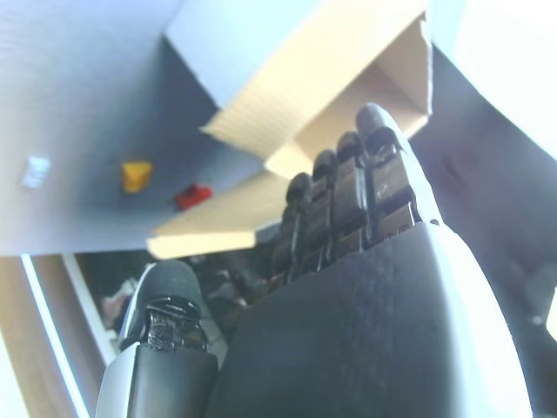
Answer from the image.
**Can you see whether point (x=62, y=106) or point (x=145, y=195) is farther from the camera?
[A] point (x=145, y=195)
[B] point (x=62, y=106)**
A

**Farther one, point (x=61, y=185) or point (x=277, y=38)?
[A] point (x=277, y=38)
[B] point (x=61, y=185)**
B

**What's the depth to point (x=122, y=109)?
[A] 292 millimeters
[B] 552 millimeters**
A

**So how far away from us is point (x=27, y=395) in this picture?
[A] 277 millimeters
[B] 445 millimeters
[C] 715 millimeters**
B

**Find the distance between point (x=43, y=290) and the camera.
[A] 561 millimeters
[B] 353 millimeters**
A

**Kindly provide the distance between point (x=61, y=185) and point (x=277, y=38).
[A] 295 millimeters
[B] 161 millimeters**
A

